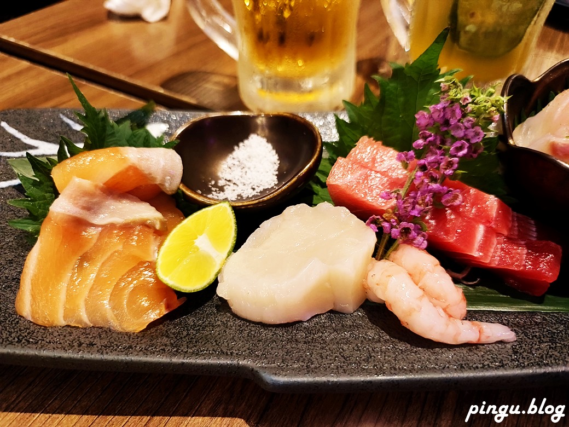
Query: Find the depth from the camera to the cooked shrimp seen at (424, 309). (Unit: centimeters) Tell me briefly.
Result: About 23.7 cm.
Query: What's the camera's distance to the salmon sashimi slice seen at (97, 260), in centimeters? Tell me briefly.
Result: That's 26.1 cm.
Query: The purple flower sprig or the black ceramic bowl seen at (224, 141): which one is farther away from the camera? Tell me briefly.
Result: That's the black ceramic bowl.
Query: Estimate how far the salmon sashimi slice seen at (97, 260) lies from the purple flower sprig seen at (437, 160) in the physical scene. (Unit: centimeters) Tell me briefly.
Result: Roughly 15.4 cm in a straight line.
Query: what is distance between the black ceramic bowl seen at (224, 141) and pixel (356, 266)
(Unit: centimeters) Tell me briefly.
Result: I'd say 12.0 cm.
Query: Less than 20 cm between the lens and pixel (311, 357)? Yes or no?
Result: No
